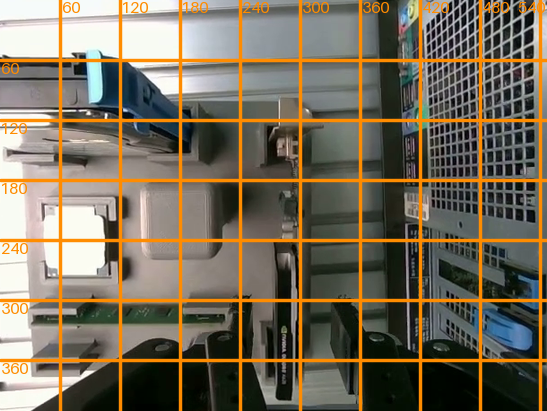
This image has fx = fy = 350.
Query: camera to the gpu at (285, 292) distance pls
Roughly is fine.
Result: 199 mm
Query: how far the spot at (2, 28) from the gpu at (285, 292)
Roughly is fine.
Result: 288 mm
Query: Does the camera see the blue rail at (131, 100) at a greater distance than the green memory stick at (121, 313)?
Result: no
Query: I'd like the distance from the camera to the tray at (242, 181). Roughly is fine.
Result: 270 mm
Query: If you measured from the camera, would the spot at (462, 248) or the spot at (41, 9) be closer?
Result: the spot at (462, 248)
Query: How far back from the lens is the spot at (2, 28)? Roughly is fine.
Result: 265 mm
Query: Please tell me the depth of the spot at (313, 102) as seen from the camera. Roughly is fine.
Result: 271 mm
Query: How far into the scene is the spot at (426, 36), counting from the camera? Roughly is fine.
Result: 213 mm
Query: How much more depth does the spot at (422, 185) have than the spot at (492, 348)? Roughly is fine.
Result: 58 mm
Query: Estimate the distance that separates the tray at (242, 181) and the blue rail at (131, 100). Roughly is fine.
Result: 151 mm
